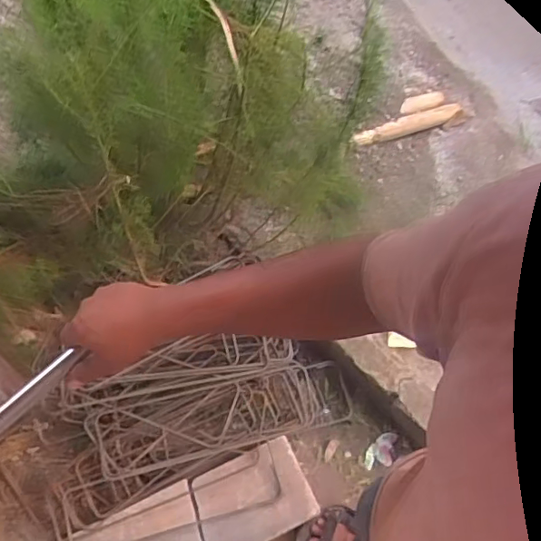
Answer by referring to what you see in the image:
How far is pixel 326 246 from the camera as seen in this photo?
1.708 ft

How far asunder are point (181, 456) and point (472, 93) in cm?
138.7

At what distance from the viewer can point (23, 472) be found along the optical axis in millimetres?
1370

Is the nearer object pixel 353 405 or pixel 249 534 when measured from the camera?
pixel 249 534

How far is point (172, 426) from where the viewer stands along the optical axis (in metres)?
1.320

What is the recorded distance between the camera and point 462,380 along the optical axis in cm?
31.5

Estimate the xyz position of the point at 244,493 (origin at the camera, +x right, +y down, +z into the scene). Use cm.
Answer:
(-6.0, 51.4, 127.6)

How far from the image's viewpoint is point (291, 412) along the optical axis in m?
1.413

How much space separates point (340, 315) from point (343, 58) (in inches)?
55.42

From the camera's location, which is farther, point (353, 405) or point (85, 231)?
point (353, 405)

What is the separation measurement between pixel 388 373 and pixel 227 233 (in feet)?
1.773

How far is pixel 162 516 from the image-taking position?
1267 mm

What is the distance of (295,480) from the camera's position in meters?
1.297

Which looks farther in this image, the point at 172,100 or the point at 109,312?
the point at 172,100

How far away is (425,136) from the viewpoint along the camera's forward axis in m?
1.684

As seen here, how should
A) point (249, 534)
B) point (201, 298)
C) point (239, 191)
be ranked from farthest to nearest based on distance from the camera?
point (239, 191) > point (249, 534) > point (201, 298)

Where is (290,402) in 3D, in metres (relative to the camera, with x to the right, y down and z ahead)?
(0.053, 0.340, 1.424)

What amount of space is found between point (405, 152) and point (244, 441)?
0.940 m

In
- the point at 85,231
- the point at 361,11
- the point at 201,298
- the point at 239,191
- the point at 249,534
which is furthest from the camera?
the point at 361,11

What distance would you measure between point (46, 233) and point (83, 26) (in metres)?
0.491

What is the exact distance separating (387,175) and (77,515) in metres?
1.191

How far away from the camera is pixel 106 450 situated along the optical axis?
4.329ft

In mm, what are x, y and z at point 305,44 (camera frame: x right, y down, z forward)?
(102, -661, 1614)
